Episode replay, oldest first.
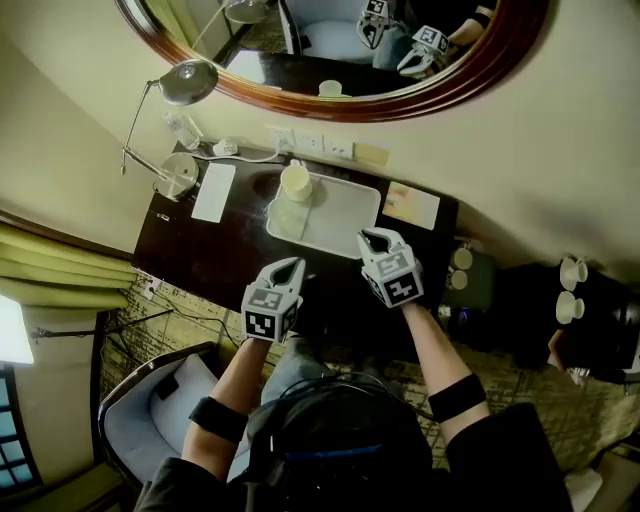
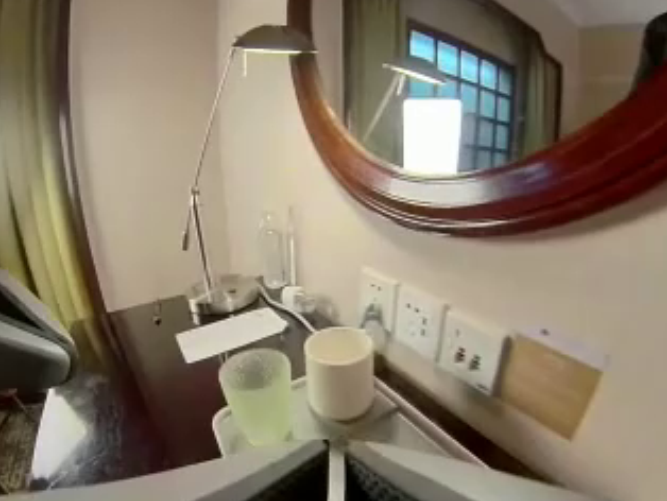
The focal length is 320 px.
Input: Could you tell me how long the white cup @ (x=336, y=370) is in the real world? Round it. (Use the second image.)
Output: 0.12 m
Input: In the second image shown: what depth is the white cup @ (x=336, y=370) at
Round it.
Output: 0.35 m
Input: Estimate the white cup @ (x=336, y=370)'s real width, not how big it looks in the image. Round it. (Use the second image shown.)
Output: 0.08 m
